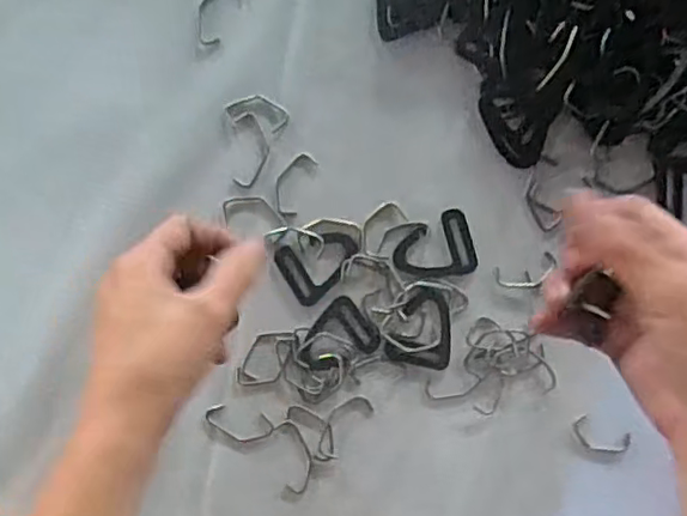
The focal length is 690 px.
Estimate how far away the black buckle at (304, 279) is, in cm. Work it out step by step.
Endpoints: (286, 282), (353, 240)
True span ≈ 4.4 cm
Apparent span = √((353 - 286)² + (282 - 240)²) = 79 px
Distance = focal length × true span / apparent span = 690 × 4.4 / 79 = 38.4 cm
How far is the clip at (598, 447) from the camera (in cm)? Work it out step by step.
Endpoints: (571, 425), (627, 449)
True span ≈ 3.4 cm
Apparent span = √((627 - 571)² + (449 - 425)²) = 61 px
Distance = focal length × true span / apparent span = 690 × 3.4 / 61 = 38.5 cm
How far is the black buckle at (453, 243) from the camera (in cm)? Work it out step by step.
Endpoints: (391, 258), (477, 258)
True span ≈ 4.7 cm
Apparent span = 477 - 391 = 86 px
Distance = focal length × true span / apparent span = 690 × 4.7 / 86 = 37.7 cm
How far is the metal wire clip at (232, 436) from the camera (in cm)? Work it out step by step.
Endpoints: (203, 417), (273, 432)
True span ≈ 4.1 cm
Apparent span = √((273 - 203)² + (432 - 417)²) = 72 px
Distance = focal length × true span / apparent span = 690 × 4.1 / 72 = 39.3 cm
